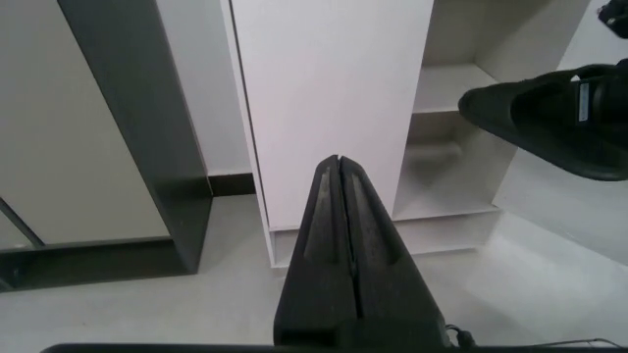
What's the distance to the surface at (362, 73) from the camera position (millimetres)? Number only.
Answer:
422
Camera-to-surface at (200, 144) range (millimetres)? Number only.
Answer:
771
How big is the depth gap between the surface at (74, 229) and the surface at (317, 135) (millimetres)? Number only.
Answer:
84
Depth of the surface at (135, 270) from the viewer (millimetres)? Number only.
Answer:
668
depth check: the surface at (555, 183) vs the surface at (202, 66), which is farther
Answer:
surface at (202, 66)
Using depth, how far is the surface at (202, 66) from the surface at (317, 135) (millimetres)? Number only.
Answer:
326
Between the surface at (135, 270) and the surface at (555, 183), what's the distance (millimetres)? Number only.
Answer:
811
